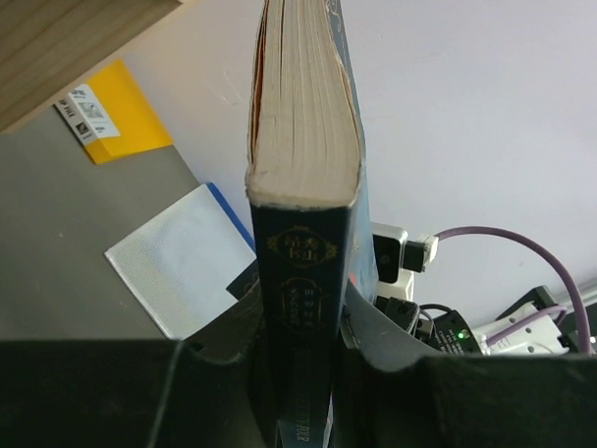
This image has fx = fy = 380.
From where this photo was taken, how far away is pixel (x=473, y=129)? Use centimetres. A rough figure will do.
69
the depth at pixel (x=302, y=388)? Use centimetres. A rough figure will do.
10
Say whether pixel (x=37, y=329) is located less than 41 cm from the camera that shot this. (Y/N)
Y
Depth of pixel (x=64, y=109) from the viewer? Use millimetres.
422
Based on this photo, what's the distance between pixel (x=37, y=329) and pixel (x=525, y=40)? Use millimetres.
771
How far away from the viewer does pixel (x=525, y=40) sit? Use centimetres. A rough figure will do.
63
